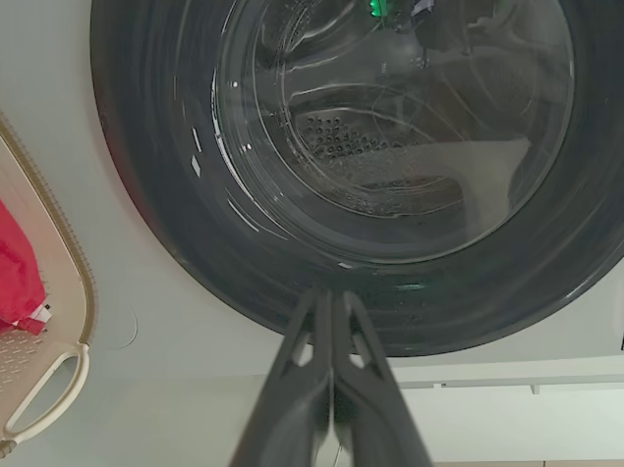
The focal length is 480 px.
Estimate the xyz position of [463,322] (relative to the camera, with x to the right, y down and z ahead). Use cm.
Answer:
(13.8, 8.1, 42.4)

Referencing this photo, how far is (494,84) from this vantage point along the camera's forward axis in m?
0.401

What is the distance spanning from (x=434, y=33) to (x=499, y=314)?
0.247m

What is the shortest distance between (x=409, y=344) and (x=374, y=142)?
0.191 meters

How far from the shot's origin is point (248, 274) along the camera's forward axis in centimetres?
44.6

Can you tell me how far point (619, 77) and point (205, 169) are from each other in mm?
325

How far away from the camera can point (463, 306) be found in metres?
0.435

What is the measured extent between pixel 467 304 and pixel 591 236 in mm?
120

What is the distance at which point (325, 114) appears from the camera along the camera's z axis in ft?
1.471

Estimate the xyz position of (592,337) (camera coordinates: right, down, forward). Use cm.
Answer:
(28.1, 10.5, 45.7)

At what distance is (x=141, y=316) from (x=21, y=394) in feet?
0.447

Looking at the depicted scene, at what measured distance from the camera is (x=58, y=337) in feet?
1.499

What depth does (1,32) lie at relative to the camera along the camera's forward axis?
1.306ft

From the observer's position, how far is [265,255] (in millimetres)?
446

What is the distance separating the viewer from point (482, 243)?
0.426 metres

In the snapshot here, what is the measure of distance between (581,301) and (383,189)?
8.57 inches

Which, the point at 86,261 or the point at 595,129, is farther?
the point at 86,261

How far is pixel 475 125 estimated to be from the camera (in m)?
0.421

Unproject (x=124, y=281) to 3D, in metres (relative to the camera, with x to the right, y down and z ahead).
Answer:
(-0.191, 0.050, 0.501)
